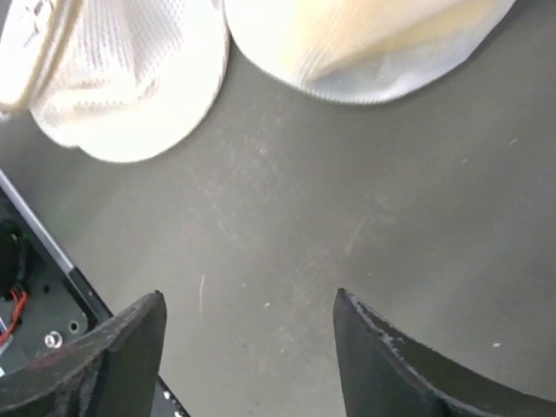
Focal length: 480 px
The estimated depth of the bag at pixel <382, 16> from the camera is 22 cm.
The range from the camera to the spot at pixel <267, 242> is 32 cm.
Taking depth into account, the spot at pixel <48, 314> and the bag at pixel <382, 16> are 33 cm apart.
